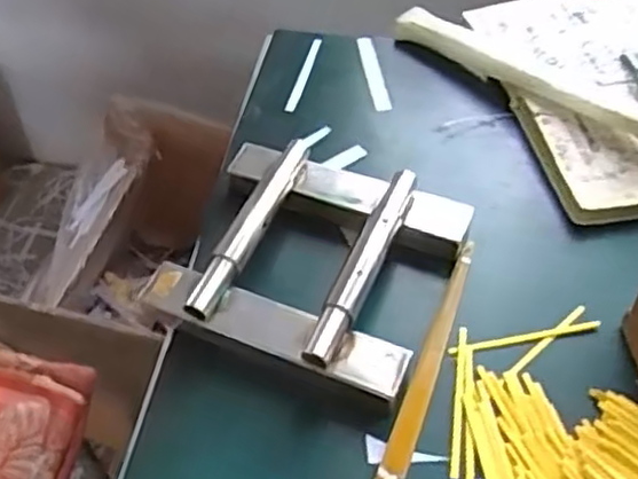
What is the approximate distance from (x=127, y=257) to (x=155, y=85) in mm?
345

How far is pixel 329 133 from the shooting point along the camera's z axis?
67.8 cm

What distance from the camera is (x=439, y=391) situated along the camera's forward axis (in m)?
0.528

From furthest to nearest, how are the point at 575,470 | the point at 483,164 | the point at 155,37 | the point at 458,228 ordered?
1. the point at 155,37
2. the point at 483,164
3. the point at 458,228
4. the point at 575,470

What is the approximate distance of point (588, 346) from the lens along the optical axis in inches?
21.67

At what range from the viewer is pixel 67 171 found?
1.587m

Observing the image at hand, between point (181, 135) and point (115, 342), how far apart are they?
36.8cm

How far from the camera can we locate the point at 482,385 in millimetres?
531

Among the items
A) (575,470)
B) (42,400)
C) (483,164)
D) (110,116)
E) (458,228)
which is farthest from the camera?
(110,116)

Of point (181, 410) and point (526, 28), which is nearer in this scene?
point (181, 410)

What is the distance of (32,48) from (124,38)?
19.3cm

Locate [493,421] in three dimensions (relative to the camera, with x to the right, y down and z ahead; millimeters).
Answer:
(113, 119, 517)

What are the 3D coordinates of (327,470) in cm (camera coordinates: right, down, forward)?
(0.4, 14.6, 49.3)

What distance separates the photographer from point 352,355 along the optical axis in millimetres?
523

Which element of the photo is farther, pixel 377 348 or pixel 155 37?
pixel 155 37

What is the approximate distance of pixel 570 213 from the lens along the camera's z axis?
62.0cm

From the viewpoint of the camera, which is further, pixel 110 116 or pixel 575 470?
pixel 110 116

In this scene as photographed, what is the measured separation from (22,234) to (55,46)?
1.263 ft

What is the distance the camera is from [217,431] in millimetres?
511

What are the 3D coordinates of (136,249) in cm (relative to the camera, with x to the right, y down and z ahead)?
(-30.7, 1.7, 127.2)

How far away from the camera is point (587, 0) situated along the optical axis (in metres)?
0.786

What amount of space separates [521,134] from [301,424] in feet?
1.097

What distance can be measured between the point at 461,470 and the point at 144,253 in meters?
0.873
